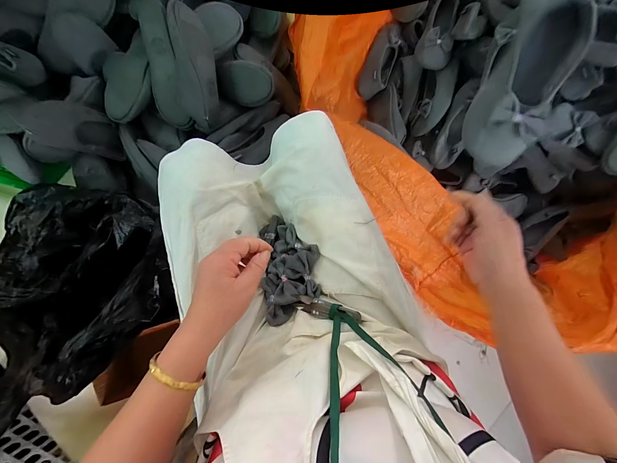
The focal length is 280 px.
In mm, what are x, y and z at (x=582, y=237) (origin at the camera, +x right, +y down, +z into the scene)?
(875, 20, 878)

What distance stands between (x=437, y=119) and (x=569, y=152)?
327mm

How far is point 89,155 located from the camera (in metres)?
0.683

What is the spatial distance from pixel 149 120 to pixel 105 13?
0.807 feet

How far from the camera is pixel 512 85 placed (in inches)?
15.51

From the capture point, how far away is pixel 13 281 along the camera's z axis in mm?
568

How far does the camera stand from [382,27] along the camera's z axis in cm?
82.8

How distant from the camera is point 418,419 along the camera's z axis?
0.202m

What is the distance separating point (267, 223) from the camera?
1.609 ft

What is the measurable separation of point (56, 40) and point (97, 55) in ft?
0.238

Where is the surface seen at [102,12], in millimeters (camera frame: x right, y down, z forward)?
(-473, -503, 632)

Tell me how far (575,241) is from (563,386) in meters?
0.858

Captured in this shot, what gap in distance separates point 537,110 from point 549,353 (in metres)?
0.311

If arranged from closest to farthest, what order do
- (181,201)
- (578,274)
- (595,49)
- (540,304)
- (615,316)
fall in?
(540,304)
(181,201)
(615,316)
(595,49)
(578,274)

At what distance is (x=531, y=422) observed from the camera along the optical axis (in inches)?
12.32

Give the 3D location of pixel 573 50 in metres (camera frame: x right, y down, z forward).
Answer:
(0.372, -0.255, 0.387)

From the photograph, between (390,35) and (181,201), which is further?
(390,35)

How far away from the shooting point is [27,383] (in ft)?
1.877

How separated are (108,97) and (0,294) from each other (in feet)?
1.549

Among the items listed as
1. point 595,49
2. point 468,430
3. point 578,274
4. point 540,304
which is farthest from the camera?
point 578,274

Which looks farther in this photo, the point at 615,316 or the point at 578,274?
the point at 578,274

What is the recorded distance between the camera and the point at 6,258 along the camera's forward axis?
63.3 cm

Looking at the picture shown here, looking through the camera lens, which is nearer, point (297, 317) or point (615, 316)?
point (297, 317)
